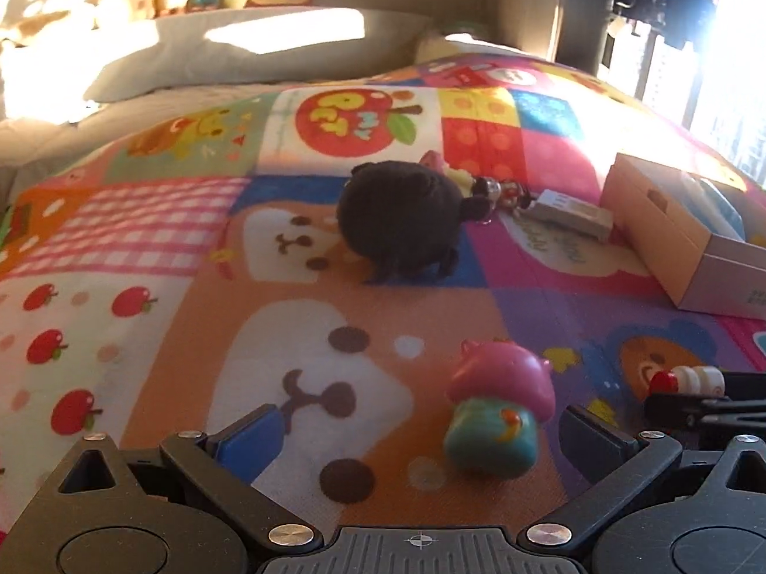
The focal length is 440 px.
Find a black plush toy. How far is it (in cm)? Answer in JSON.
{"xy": [400, 213], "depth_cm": 25.9}
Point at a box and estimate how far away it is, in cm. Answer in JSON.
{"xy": [711, 273], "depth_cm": 28.4}
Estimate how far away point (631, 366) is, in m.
0.248
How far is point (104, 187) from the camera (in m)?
0.386
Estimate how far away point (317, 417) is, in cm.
19.3
